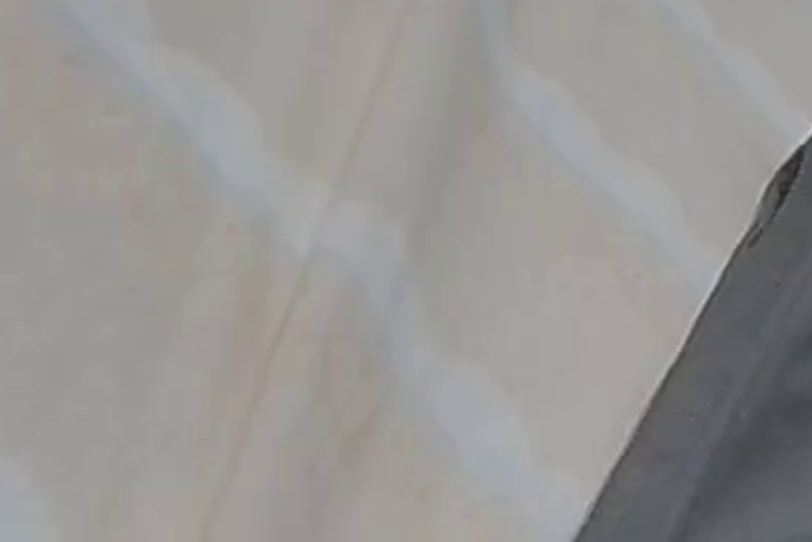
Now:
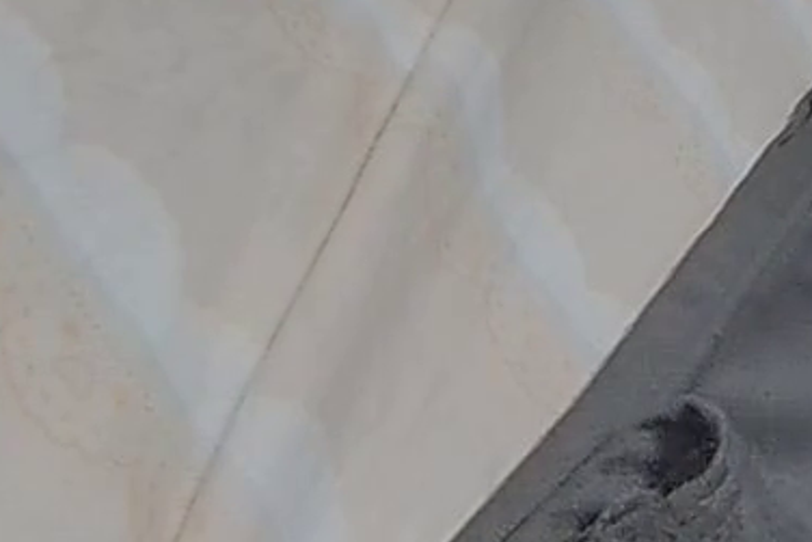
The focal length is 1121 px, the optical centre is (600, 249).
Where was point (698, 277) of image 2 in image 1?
[665, 426]
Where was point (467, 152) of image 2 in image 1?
[378, 345]
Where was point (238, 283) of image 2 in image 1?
out of view
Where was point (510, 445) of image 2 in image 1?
out of view
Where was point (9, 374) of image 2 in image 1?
out of view
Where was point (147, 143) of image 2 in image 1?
[8, 409]
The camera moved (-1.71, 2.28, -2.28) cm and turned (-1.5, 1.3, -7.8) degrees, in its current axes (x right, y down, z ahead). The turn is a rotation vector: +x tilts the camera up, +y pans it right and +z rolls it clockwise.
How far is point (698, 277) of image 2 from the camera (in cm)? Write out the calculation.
In image 1: (665, 426)
Lens distortion: small
Corrected for the turn = (665, 426) rotated by (1.5, -1.3, 7.8) degrees = (617, 401)
Disparity in y = 401 − 277 = 124 px
Pixels from centre = 401 − 249 = 152 px
Depth = (focal length × move down − pixels from centre × move ahead) / disparity = (1121 × 2.28 − 152 × (-2.28)) / 124 = (2555.88 − (-346.56)) / 124 = 2902.44 / 124 = 23.4 cm
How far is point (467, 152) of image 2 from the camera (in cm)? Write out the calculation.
In image 1: (378, 345)
Lens distortion: small
Corrected for the turn = (378, 345) rotated by (1.5, -1.3, 7.8) degrees = (343, 283)
Disparity in y = 283 − 152 = 131 px
Pixels from centre = 283 − 249 = 34 px
Depth = (focal length × move down − pixels from centre × move ahead) / disparity = (1121 × 2.28 − 34 × (-2.28)) / 131 = (2555.88 − (-77.52)) / 131 = 2633.4 / 131 = 20.1 cm
